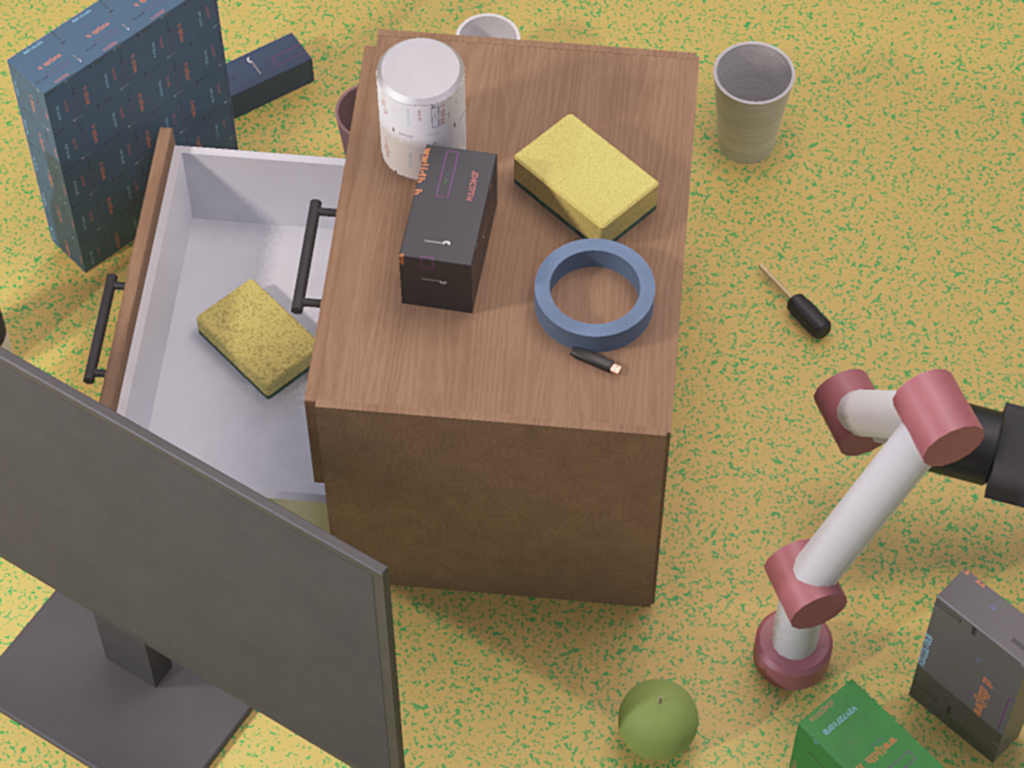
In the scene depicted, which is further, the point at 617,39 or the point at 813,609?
the point at 617,39

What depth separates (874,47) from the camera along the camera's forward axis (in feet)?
8.861

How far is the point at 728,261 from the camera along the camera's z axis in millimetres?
2548

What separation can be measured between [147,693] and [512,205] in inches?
21.23

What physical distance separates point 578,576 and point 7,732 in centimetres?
52.3

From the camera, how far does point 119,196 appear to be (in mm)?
2496

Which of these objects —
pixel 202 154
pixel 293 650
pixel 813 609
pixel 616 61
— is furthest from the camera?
pixel 202 154

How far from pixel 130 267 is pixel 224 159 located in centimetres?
17.1

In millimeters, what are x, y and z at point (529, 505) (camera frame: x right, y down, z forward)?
(15, 104, 2204)

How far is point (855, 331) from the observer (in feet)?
8.207

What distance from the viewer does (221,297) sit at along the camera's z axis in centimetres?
251.1

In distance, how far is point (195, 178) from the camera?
98.78 inches

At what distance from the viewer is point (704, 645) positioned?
2.313 meters

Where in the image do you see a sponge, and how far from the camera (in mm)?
(585, 181), 2188 mm

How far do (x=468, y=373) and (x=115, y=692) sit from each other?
0.449 m

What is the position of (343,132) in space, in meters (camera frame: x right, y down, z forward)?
(-0.164, -0.245, 2.501)

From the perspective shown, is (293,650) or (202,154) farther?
(202,154)

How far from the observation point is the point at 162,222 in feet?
7.975

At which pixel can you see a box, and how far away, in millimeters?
(974,665), 2160 millimeters
